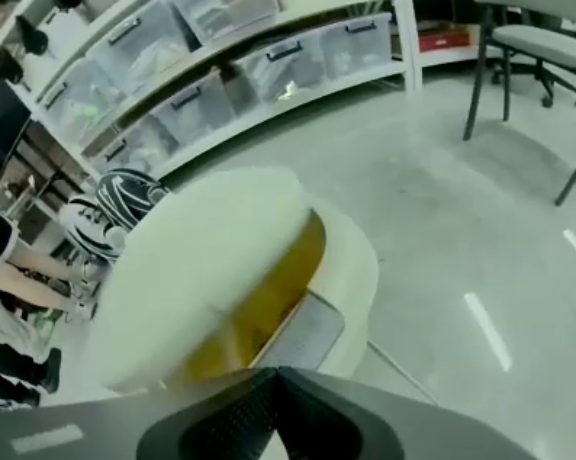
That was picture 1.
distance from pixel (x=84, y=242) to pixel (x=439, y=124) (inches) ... 76
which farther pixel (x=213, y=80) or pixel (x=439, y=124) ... pixel (x=213, y=80)
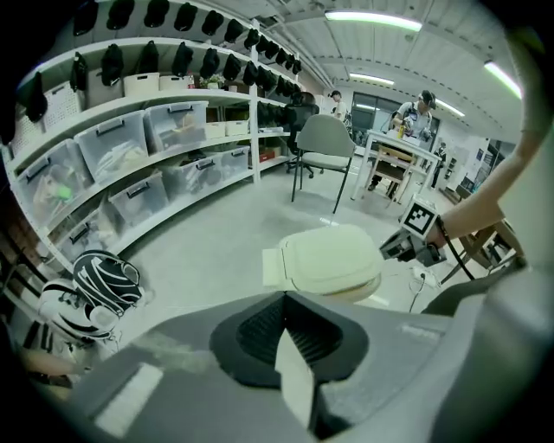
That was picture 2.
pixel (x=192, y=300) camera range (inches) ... 23
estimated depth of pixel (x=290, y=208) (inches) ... 48
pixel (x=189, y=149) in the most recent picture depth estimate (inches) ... 30
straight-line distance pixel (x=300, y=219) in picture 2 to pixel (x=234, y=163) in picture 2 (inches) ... 36
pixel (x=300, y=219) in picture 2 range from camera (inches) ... 44
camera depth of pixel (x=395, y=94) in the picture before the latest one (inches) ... 47
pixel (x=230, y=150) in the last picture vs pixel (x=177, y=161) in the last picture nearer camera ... pixel (x=177, y=161) in the last picture
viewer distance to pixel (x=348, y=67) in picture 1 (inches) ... 42
